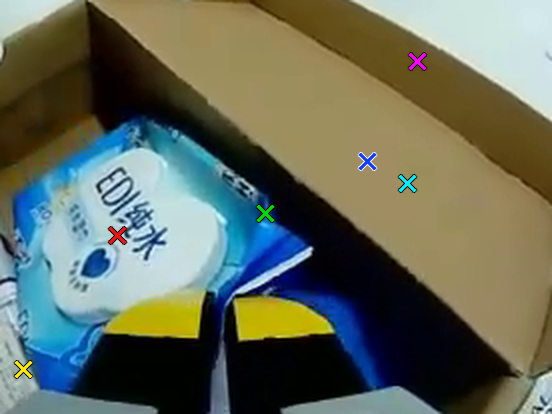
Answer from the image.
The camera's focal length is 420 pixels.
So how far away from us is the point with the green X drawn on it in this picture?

14.7 centimeters

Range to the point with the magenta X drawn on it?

25.0 centimeters

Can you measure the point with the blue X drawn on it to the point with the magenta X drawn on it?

11.9 centimeters

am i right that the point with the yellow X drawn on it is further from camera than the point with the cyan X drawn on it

no

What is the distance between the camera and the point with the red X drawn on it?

15.2 centimeters

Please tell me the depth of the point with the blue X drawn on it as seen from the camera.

17.2 centimeters

